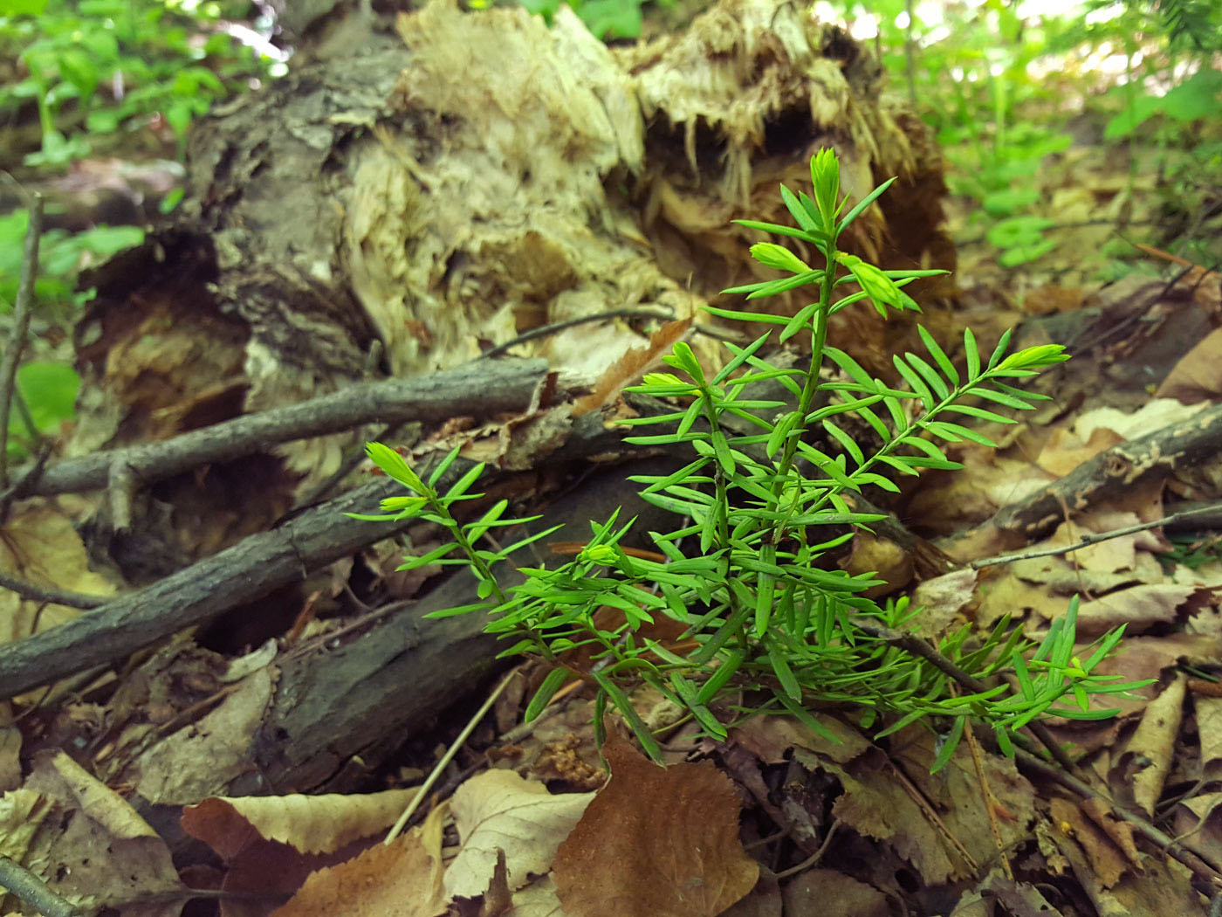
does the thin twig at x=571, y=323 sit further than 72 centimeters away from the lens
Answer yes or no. no
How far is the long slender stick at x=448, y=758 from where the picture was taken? I'd say 25.1 centimeters.
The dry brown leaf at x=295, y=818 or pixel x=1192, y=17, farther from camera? Pixel x=1192, y=17, by depth.
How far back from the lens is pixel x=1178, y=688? The camera is 22.5 centimeters from pixel x=1178, y=688.
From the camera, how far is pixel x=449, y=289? 35.4 centimeters, roughly.
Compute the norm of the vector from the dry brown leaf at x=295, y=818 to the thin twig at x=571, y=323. roughly 18.4 centimeters
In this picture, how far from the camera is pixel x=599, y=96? 37.0 centimeters or so.
